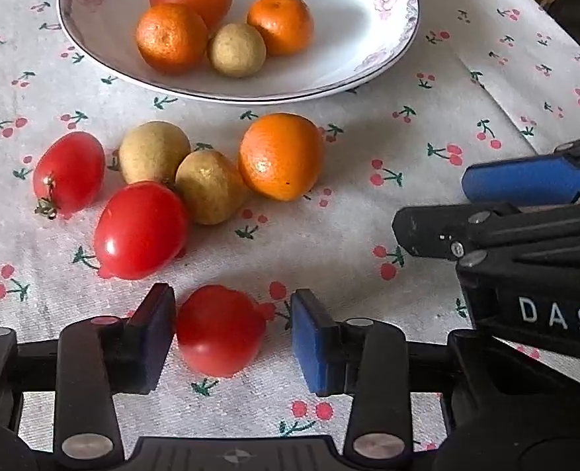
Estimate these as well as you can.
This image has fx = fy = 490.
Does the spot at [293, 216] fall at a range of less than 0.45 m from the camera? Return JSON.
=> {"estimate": true}
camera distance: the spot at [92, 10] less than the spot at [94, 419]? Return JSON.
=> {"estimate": false}
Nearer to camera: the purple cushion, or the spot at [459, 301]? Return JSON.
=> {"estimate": null}
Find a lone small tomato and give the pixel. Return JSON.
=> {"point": [221, 329]}
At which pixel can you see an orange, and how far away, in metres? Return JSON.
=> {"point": [280, 155], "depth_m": 0.176}
